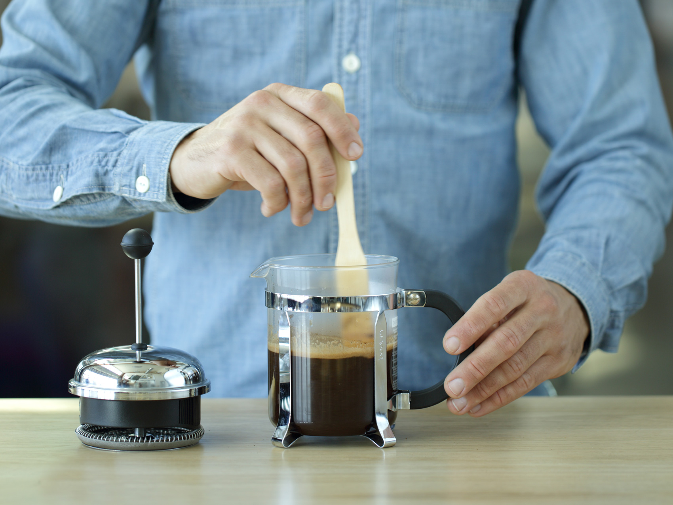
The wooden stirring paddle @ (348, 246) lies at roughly 75.2cm from the camera.
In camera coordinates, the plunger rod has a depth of 74.5cm.
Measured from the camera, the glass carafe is 71.8cm away.
